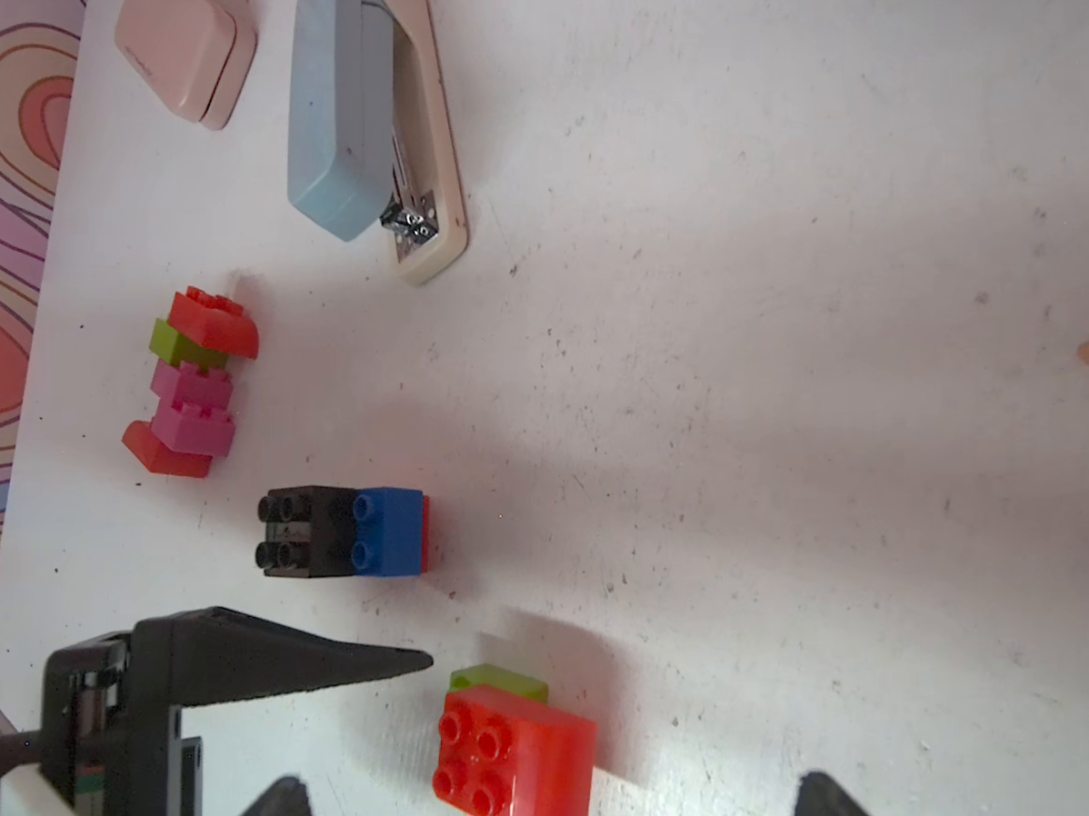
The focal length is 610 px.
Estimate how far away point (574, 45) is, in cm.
25.2
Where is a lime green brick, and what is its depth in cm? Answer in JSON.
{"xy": [485, 675], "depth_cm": 23.4}
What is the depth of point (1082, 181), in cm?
15.4
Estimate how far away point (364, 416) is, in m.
0.306
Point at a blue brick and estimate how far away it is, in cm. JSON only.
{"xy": [388, 509], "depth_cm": 23.3}
